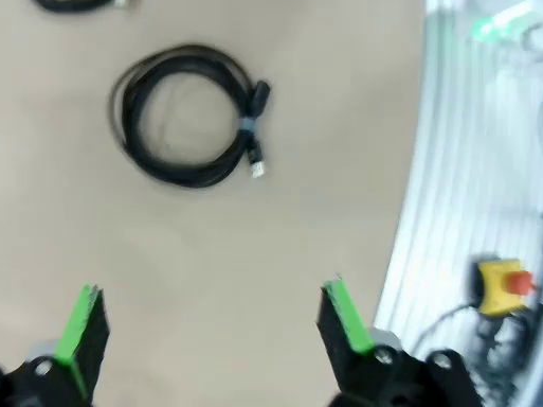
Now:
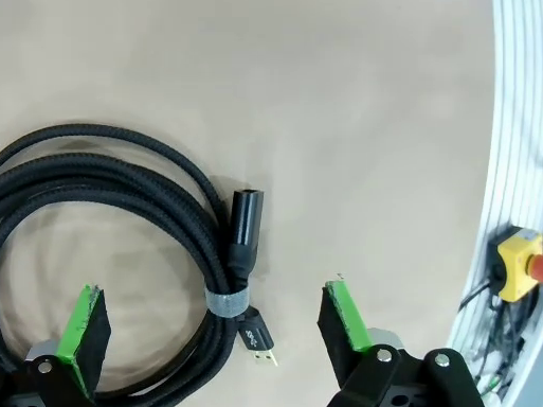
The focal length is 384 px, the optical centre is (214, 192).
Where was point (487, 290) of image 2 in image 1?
[472, 309]
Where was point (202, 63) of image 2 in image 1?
[255, 33]
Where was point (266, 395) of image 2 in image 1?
[253, 210]
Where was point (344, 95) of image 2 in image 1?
[315, 59]
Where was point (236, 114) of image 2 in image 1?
[264, 54]
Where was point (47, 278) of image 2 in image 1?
[168, 97]
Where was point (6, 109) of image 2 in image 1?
[177, 30]
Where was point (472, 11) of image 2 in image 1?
[402, 37]
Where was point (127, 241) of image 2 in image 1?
[208, 91]
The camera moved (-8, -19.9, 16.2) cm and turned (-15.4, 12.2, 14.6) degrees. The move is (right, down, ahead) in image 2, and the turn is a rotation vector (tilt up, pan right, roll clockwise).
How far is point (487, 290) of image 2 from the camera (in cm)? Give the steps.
Same point in image 1: (472, 309)
Lens distortion: too large to triangulate
Depth by eye ≈ 46.3 cm
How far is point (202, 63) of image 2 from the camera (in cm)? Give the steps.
Same point in image 1: (255, 33)
Lens distortion: too large to triangulate
Depth by eye ≈ 14.6 cm
